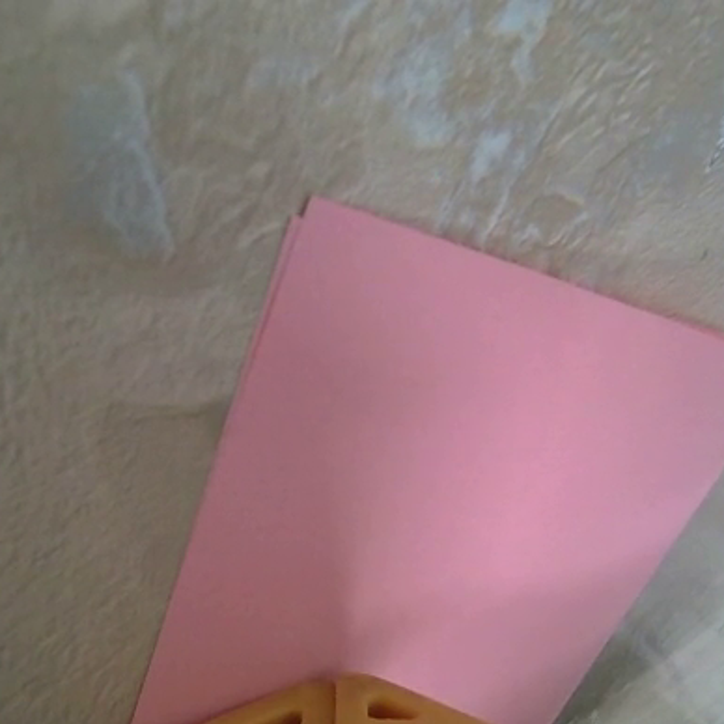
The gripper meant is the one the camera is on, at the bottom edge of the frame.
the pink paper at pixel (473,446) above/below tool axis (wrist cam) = 3.5 cm up
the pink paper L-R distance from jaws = 1.6 cm to the right
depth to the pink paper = 8.3 cm
